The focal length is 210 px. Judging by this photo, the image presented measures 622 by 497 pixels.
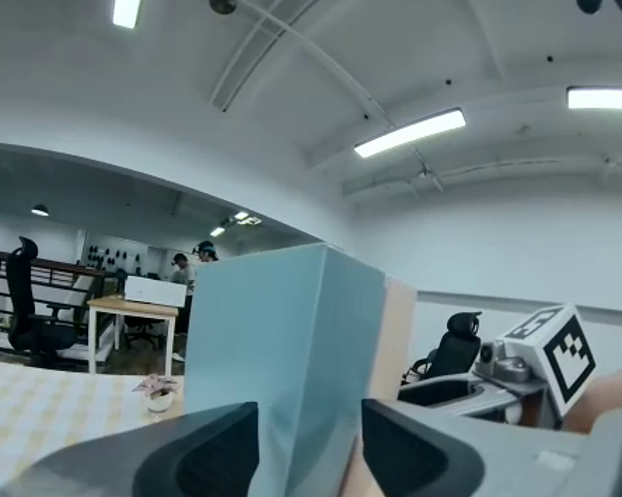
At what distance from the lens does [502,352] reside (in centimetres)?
14.9

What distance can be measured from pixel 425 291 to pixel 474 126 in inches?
85.94

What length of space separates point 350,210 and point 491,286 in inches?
103.05

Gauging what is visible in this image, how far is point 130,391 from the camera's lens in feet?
1.12

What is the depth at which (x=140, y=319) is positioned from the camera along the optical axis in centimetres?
244.7

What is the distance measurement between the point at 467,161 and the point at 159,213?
6.83 meters

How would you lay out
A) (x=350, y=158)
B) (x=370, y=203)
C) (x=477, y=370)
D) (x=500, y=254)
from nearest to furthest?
(x=477, y=370)
(x=500, y=254)
(x=350, y=158)
(x=370, y=203)

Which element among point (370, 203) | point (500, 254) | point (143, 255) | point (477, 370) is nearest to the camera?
point (477, 370)

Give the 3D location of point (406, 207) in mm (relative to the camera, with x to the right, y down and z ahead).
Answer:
(1517, -687, 3295)

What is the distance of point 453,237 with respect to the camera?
2.64 m

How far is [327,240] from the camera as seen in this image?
356.6cm

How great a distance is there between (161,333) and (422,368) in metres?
3.75

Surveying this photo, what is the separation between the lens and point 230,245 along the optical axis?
6107 millimetres

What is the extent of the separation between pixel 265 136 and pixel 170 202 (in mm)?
4160

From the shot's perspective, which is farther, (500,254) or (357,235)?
(357,235)

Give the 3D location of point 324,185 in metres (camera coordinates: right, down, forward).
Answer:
(0.226, -1.084, 3.670)

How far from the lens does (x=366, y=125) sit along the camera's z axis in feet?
8.66

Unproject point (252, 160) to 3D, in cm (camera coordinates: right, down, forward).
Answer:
(-78.0, -123.2, 286.5)

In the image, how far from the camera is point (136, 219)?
4.89 metres

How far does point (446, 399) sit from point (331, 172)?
149.89 inches

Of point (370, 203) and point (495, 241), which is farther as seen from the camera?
point (370, 203)

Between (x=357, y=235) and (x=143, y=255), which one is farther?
(x=143, y=255)

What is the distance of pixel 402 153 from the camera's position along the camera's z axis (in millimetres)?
2888
